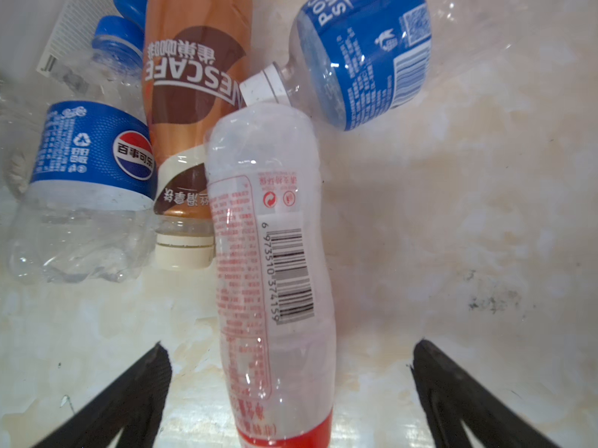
After a horizontal flip of the picture, would the blue cap at (x=115, y=27) sit further to the left or right than the plastic bottle at (x=274, y=302)?
right
Sweeping across the picture rightward, which of the blue cap at (x=115, y=27) or the plastic bottle at (x=274, y=302) gets touched last?
the plastic bottle
If the camera focused exactly on the blue cap at (x=115, y=27), would the plastic bottle at (x=274, y=302) be blurred because it lies in front of the focus or behind the focus?
in front of the focus
Does the brown bottle at (x=197, y=44) appear somewhere other than left of the photo's centre?
no
